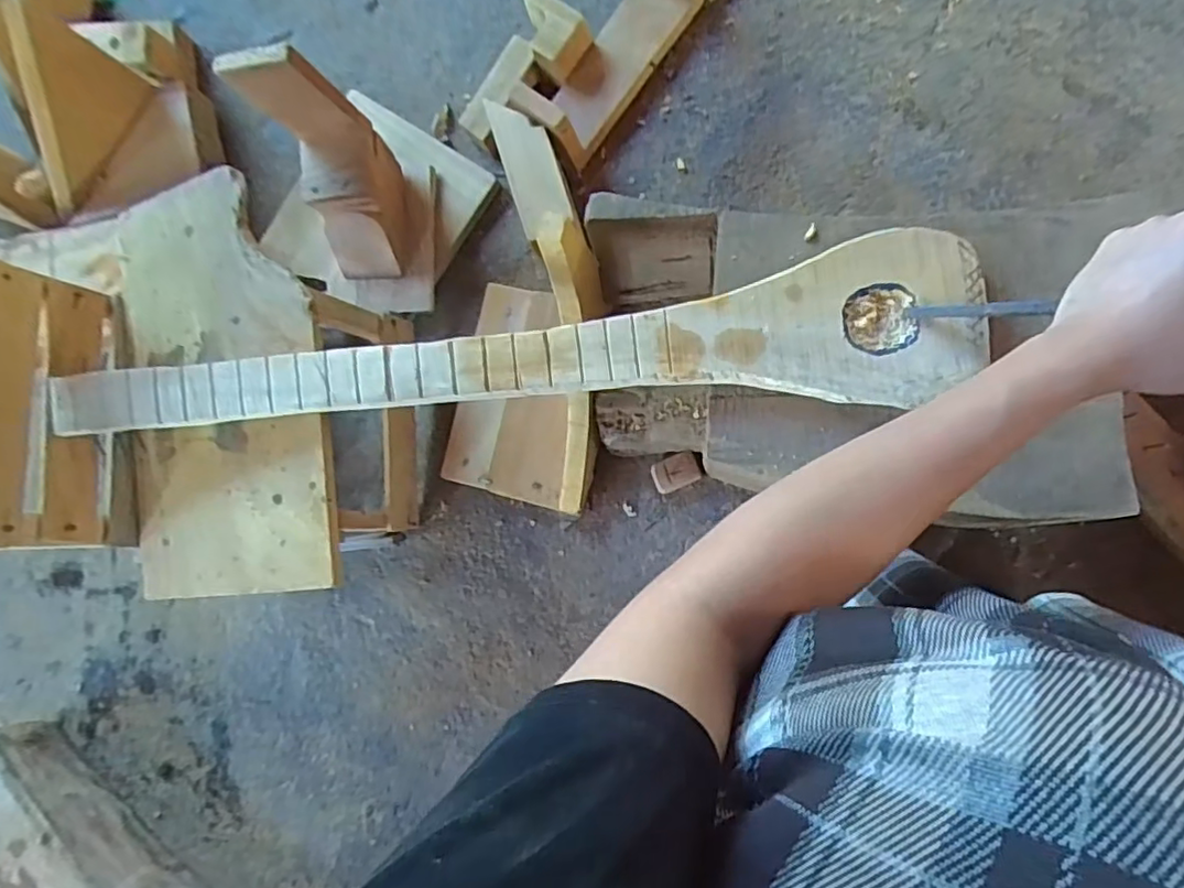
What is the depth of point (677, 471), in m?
0.62
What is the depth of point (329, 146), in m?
0.58
